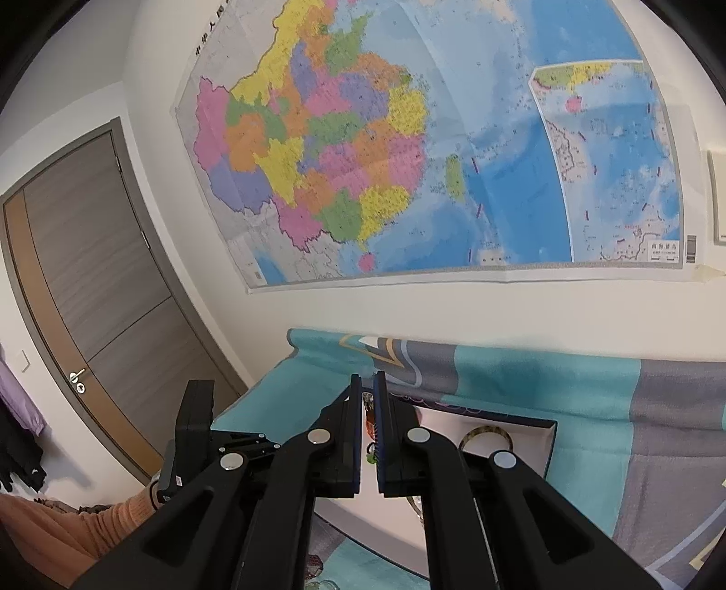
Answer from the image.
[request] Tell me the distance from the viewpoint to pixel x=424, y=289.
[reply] Maybe 0.360 meters.
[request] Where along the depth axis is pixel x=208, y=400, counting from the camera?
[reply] Depth: 0.196 meters.
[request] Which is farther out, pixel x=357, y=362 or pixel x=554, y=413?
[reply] Pixel x=357, y=362 is farther.
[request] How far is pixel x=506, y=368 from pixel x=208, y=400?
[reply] approx 0.328 meters
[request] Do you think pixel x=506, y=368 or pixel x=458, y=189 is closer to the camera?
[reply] Pixel x=458, y=189 is closer.
